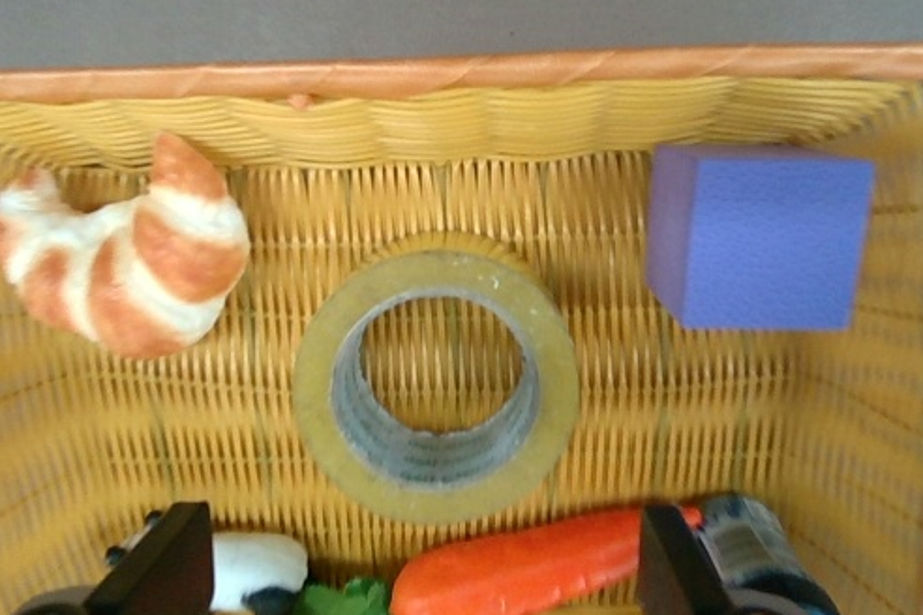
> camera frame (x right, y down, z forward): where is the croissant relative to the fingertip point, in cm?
-11.5, -6.1, 10.9
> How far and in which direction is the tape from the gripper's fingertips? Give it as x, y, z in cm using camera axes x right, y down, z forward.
-1.3, 2.0, 13.0
